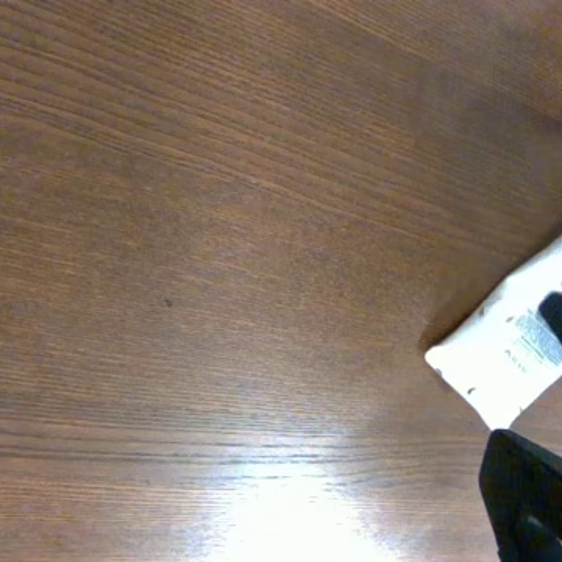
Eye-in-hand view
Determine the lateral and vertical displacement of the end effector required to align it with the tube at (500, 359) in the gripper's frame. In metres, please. 0.178 to the right / 0.124 down
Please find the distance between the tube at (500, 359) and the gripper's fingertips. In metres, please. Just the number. 0.303
